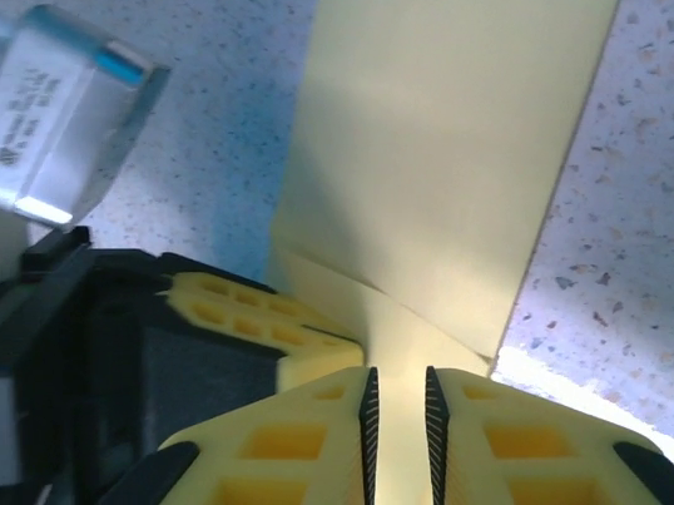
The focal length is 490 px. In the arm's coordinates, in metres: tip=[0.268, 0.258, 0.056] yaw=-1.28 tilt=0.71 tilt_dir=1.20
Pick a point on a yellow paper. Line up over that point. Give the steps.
Yellow paper: pixel (447, 78)
Spot straight below the gripper: (504, 327)
Offset right in the picture ~ -0.017 m
Offset up in the picture ~ 0.070 m
Picture right, in the arm's axes = (cos(yaw), sin(yaw)) = (cos(-1.28), sin(-1.28)) = (0.287, -0.958)
Picture up, in the arm's axes = (-sin(yaw), cos(yaw)) = (0.958, 0.287)
Move = offset right * picture right + offset up * picture up = -0.017 * (0.287, -0.958) + 0.070 * (0.958, 0.287) = (0.062, 0.036) m
New position = tip + move = (0.268, 0.258) + (0.062, 0.036) = (0.330, 0.294) m
Length of the move = sqrt(0.062**2 + 0.036**2) = 0.072 m
Lined up before the move (within 0.02 m)? 0.072 >= 0.02, so no
